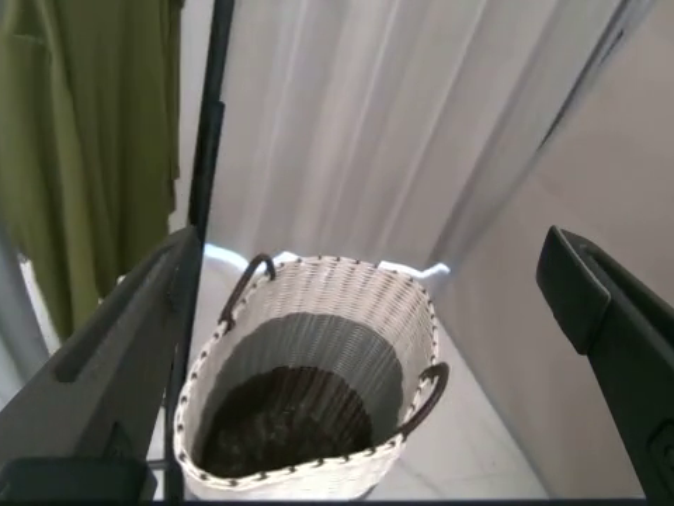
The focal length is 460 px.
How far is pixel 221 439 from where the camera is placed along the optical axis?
0.935 metres

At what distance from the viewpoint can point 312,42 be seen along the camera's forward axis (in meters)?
1.103

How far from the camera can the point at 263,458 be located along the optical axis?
974 millimetres

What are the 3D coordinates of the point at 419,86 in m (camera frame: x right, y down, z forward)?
(0.227, -0.460, 1.243)

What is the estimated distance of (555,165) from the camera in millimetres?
1323

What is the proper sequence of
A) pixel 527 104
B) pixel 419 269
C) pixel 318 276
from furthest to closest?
pixel 419 269 → pixel 527 104 → pixel 318 276

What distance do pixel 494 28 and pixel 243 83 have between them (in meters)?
0.679

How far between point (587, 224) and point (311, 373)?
82.2 centimetres

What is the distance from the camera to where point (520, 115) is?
4.587 ft

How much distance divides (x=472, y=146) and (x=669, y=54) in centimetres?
53.8

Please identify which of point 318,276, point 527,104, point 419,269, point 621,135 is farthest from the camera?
point 419,269

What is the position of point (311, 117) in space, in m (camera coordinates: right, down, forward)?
(-0.070, -0.370, 1.232)

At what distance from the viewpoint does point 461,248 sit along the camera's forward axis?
5.641 ft

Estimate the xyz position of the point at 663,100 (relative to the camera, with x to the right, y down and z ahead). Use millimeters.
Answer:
(766, -357, 1044)

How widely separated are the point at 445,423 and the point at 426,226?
673mm

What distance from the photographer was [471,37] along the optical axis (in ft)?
3.899

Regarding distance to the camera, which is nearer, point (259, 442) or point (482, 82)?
point (259, 442)

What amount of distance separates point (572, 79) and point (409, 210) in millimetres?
628

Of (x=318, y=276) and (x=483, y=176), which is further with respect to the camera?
(x=483, y=176)

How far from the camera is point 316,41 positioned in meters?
1.102

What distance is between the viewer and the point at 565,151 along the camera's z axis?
129.6cm

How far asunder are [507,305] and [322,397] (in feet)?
2.265
